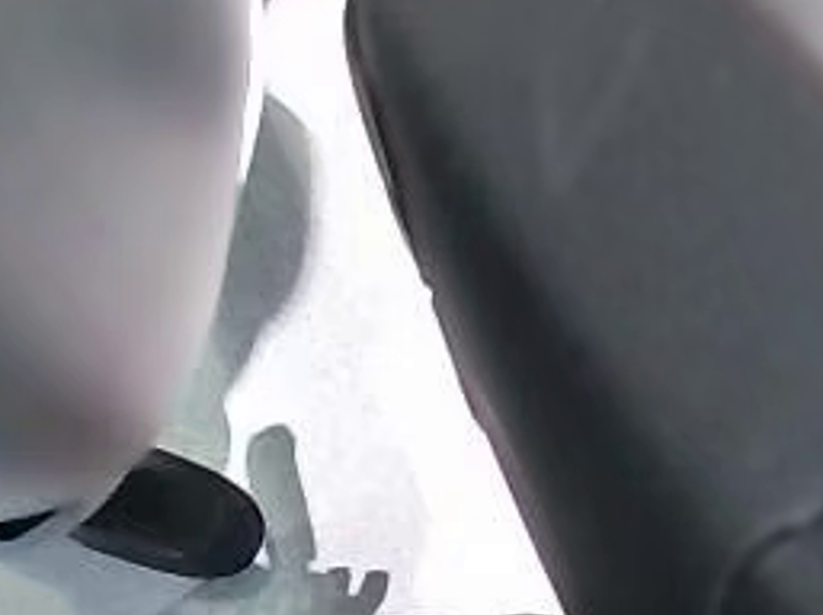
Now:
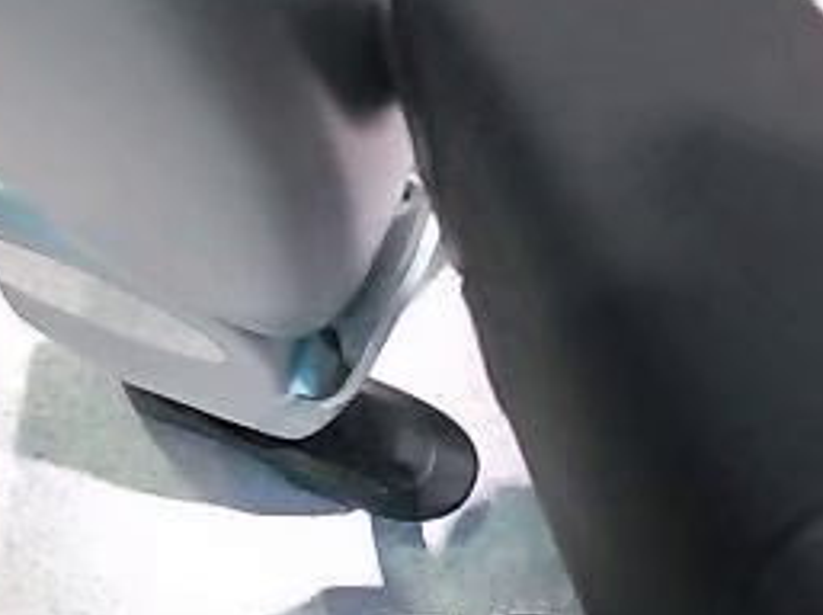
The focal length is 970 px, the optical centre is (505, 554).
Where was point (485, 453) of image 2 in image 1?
[267, 519]
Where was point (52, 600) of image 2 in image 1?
out of view
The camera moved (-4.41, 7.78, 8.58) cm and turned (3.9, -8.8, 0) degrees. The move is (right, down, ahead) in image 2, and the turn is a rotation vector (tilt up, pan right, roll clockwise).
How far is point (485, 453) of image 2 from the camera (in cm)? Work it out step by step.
In image 1: (267, 519)
Lens distortion: small
With the camera's turn undone = (267, 519) rotated by (-3.9, 8.8, 0) degrees = (420, 585)
Shift in y = 585 − 453 = 132 px
Pixels from centre = 585 − 554 = 31 px
Depth = (focal length × move down − pixels from centre × move ahead) ÷ shift = (970 × 7.78 − 31 × 8.58) ÷ 132 = (7546.6 − 265.98) ÷ 132 = 7280.62 ÷ 132 = 55.2 cm
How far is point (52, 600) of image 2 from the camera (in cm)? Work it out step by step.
In image 1: out of view, so can't triangulate
Estimated depth ≈ 52.0 cm
